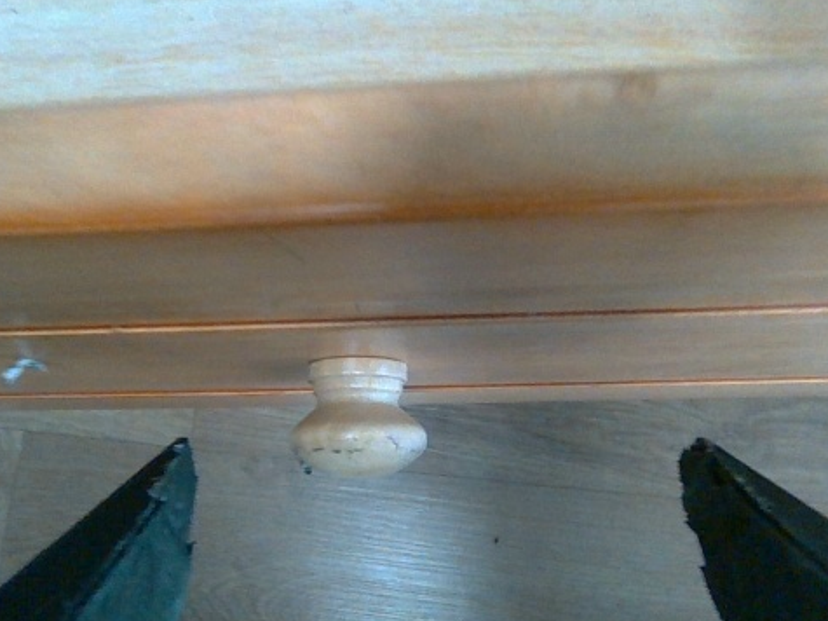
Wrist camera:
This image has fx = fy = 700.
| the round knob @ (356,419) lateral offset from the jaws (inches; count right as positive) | -0.4 |
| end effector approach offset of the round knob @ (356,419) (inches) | 0.7 |
